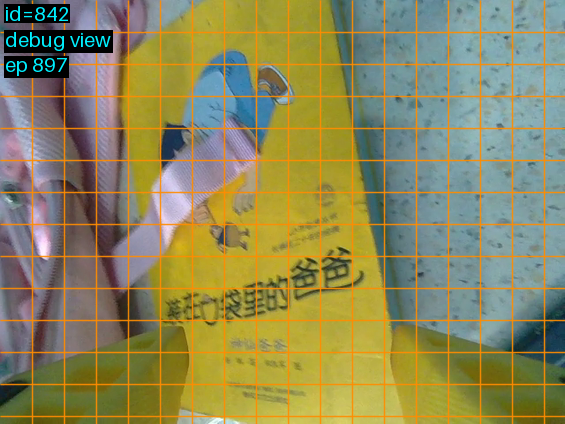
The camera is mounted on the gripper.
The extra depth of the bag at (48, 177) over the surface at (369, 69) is 5 cm.
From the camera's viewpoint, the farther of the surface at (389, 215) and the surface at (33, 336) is the surface at (33, 336).
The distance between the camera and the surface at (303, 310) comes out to 15 cm.
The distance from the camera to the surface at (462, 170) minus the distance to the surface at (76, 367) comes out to 6 cm.
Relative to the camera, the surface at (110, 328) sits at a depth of 20 cm.
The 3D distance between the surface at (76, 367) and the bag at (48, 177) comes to 16 cm.
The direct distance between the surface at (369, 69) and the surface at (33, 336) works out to 21 cm.
